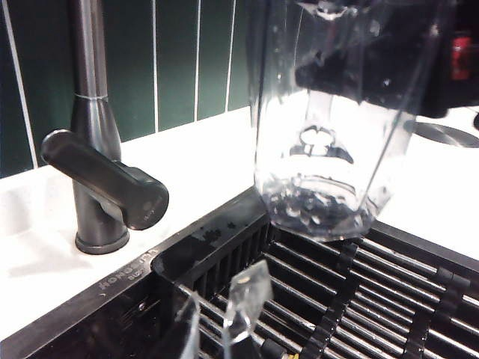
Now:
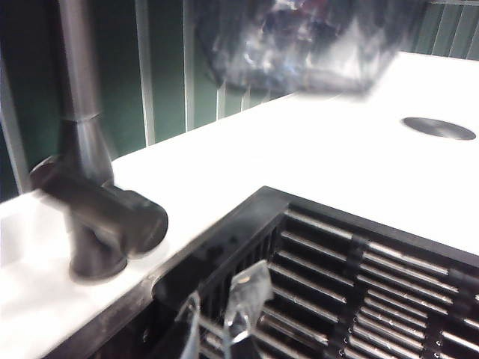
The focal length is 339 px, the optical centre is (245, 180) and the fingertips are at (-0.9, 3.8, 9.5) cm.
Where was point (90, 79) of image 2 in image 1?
[104, 62]
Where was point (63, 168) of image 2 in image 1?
[74, 138]
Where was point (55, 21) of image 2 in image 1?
[73, 4]
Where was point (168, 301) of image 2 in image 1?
[165, 273]
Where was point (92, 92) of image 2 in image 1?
[105, 74]
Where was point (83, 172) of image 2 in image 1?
[93, 145]
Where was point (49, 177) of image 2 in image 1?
[62, 146]
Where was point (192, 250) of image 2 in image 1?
[191, 231]
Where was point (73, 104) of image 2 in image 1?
[87, 83]
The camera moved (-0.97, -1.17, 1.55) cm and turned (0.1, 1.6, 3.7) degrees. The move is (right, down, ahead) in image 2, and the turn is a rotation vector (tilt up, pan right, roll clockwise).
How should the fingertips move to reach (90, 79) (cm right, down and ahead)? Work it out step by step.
Match in image 1: (104, 62)
Lens distortion: small
With the camera's turn undone = (104, 62) rotated by (-0.1, -1.6, -3.7) degrees = (85, 71)
Parallax in y = 71 − 79 = -8 px, too small to triangulate
Depth ≈ 24.2 cm
Right of the camera = (x − centre x) × depth / focal length = (90 − 245) × 24.2 / 339 = -11.1 cm
Down from the camera = (y − centre y) × depth / focal length = (79 − 180) × 24.2 / 339 = -7.2 cm
Offset = (right, down, depth) − fingertips = (-11.1, -7.2, 24.2) − (-0.9, 3.8, 9.5) = (-10.2, -11.0, 14.7) cm
Would the fingertips close on that exact spot? no
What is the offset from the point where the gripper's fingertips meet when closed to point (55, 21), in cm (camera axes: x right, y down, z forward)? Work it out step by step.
Match in image 1: (73, 4)
Lens distortion: small
With the camera's turn undone = (73, 4) rotated by (-0.1, -1.6, -3.7) degrees = (50, 14)
Parallax in y = 14 − 21 = -7 px, too small to triangulate
Depth ≈ 21.7 cm
Right of the camera = (x − centre x) × depth / focal length = (55 − 245) × 21.7 / 339 = -12.2 cm
Down from the camera = (y − centre y) × depth / focal length = (21 − 180) × 21.7 / 339 = -10.2 cm
Offset = (right, down, depth) − fingertips = (-12.2, -10.2, 21.7) − (-0.9, 3.8, 9.5) = (-11.3, -14.0, 12.2) cm
Would the fingertips close on that exact spot? no
